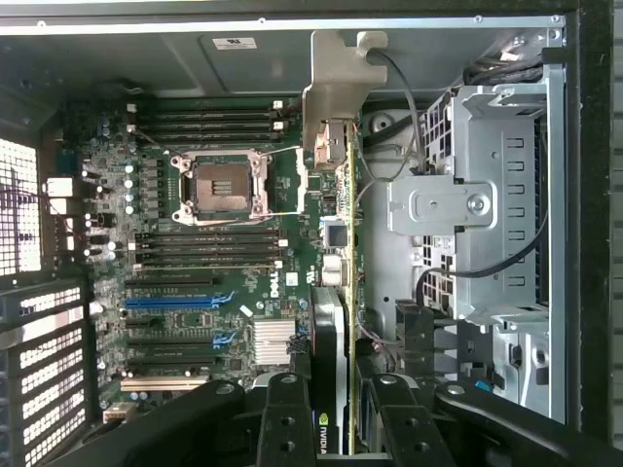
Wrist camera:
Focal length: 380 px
Question: Distance of the silver bracket at pixel (426, 204) from the lens? [millimetres] Just the number.
Answer: 313

Question: Distance of the motherboard from the lens? [millimetres] Just the number.
Answer: 389

Question: What's the span of the silver bracket at pixel (426, 204) along its longest direction? [millimetres] Just the number.
Answer: 86

Question: Can you estimate how wide the silver bracket at pixel (426, 204) actually is? [millimetres] Just the number.
Answer: 49

